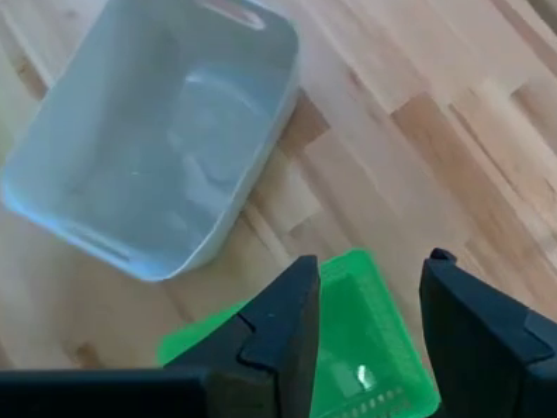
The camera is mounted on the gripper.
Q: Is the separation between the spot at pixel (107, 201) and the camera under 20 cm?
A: no
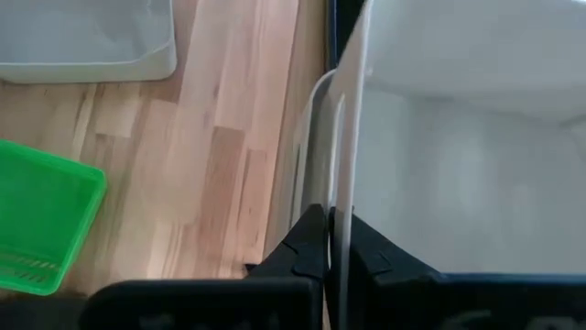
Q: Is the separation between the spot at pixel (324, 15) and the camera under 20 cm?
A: no
